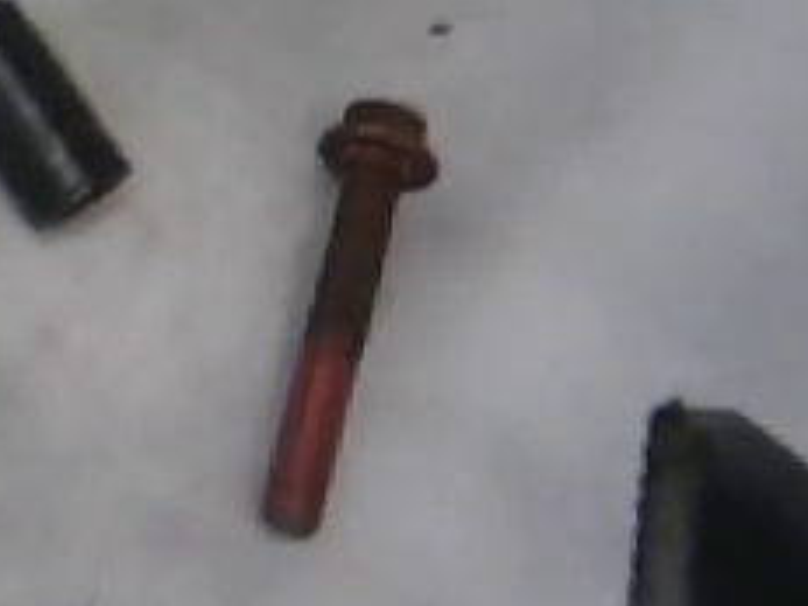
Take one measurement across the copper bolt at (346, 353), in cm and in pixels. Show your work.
Physical size ≈ 6.6 cm
Edges: (320, 527), (386, 102)
Apparent size = sqrt((386 - 320)^2 + (527 - 102)^2) = 430 px
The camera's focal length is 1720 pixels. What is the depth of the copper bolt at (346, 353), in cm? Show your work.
Depth = focal length * physical size / apparent size = 1720 * 6.6 / 430 = 26.4 cm
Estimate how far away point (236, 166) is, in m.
0.273
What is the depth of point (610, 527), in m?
0.273
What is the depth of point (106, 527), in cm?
24.0
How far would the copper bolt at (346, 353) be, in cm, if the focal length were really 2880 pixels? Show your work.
Depth = focal length * physical size / apparent size = 2880 * 6.6 / 430 = 44.2 cm
